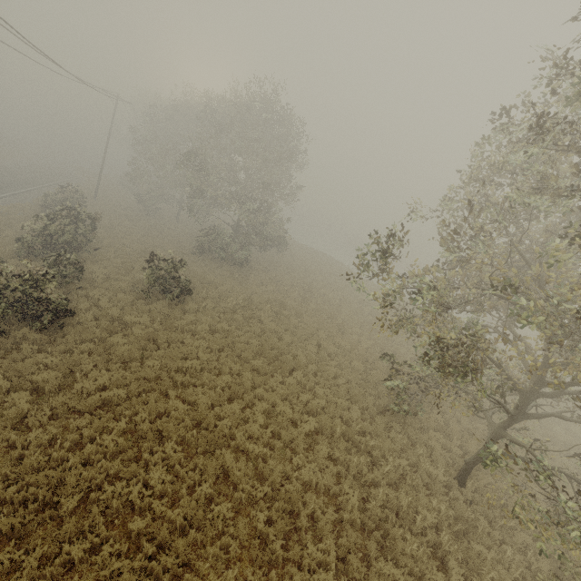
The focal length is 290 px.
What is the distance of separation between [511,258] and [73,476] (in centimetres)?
1382

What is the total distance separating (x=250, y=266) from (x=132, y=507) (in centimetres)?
2126

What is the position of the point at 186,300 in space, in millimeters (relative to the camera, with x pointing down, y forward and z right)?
(623, 17344, -6206)

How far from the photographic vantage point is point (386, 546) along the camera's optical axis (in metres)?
8.00

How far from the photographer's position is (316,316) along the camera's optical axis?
20922mm

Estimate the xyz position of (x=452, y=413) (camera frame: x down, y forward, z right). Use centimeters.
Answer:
(625, 1476, 823)

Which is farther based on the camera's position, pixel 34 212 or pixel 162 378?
pixel 34 212

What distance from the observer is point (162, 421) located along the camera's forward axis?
30.6 ft

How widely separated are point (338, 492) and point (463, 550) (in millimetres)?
3735

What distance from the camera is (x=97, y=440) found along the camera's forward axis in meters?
8.14

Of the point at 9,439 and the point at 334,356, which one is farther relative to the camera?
the point at 334,356

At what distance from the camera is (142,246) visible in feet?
76.9

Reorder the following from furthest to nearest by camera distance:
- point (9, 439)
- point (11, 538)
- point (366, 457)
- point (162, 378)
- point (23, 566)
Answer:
point (162, 378)
point (366, 457)
point (9, 439)
point (11, 538)
point (23, 566)

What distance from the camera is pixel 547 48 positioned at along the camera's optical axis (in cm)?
653

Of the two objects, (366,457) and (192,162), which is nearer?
(366,457)

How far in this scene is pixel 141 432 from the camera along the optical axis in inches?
342

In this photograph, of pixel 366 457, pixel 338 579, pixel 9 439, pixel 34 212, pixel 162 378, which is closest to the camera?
pixel 338 579

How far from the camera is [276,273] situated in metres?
28.4

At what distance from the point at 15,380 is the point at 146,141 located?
104ft

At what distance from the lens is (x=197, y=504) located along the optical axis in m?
7.62
